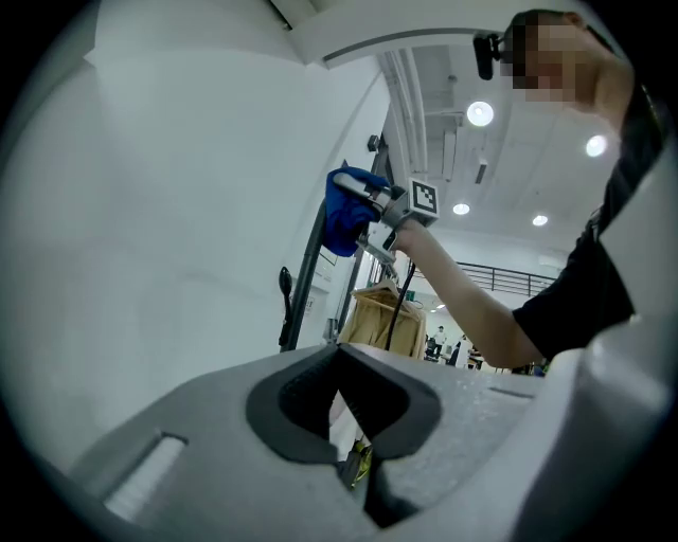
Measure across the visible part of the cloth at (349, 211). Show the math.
Actual size ≈ 16.4 cm
Edges: (337, 254), (361, 170)
Size in the image = √((361 - 337)² + (254 - 170)²) = 87 px
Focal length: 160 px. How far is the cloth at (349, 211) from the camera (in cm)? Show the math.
Distance = focal length × actual size / size in the image = 160 × 16.4 / 87 = 30.2 cm
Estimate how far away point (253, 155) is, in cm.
47.8
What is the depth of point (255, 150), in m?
0.478
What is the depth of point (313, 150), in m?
0.731
